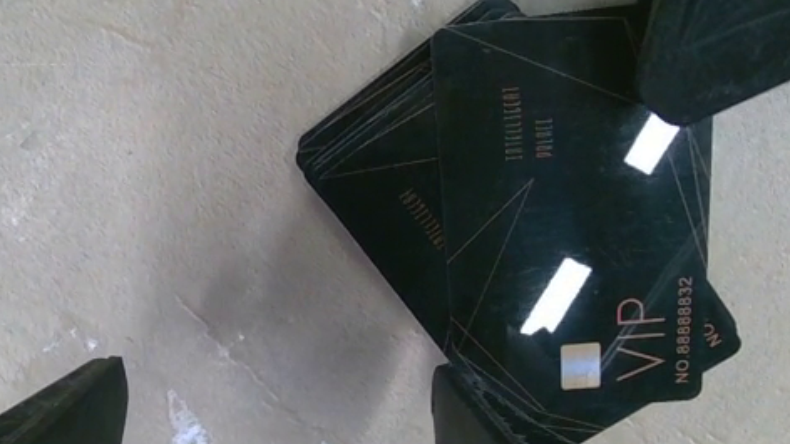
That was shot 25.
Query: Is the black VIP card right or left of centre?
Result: Right.
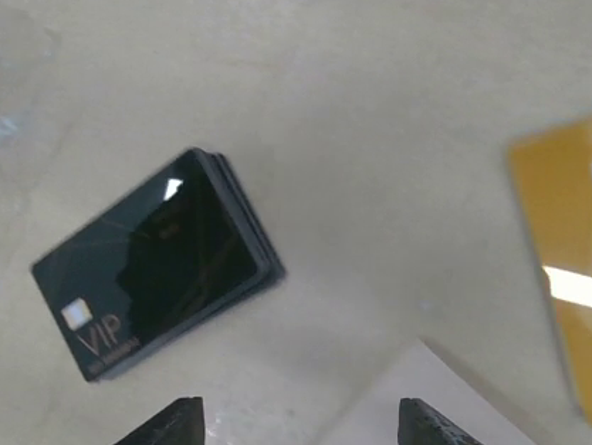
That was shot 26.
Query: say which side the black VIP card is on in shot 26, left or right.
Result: Left.
